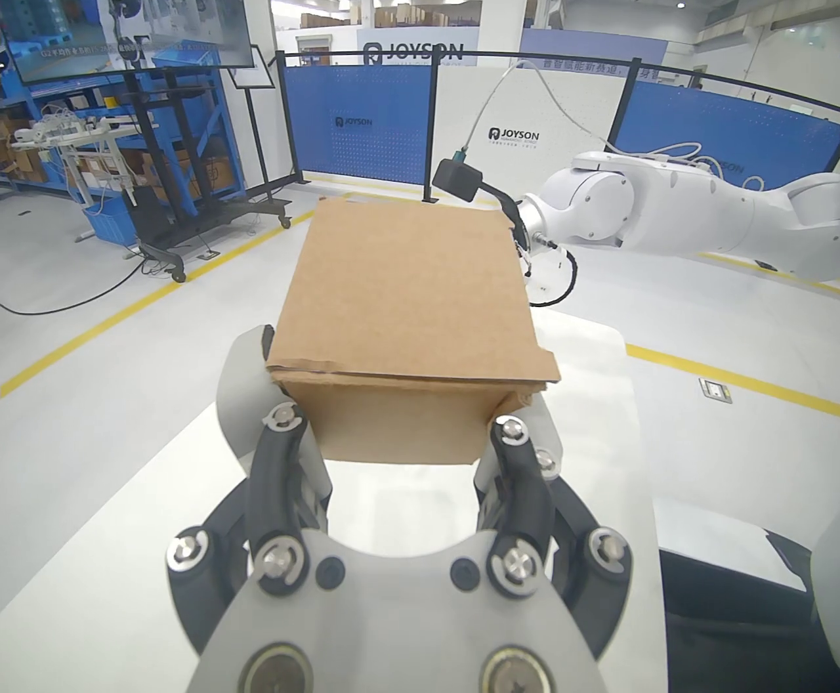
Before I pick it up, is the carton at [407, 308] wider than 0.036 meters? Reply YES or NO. YES
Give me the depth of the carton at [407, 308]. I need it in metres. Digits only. 0.100
